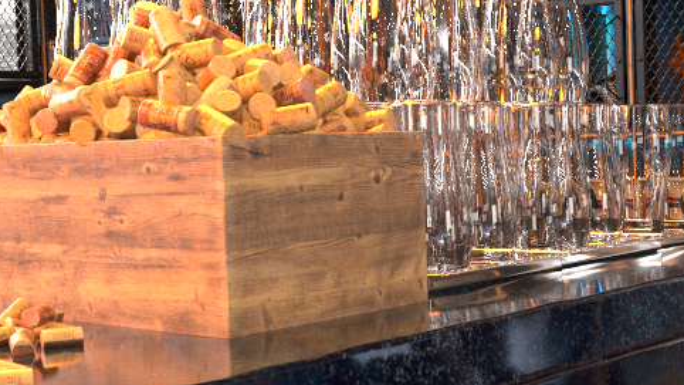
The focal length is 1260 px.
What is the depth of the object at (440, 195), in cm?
147.0
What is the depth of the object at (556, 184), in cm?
169.1
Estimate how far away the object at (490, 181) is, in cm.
156.3
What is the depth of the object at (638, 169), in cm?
195.3
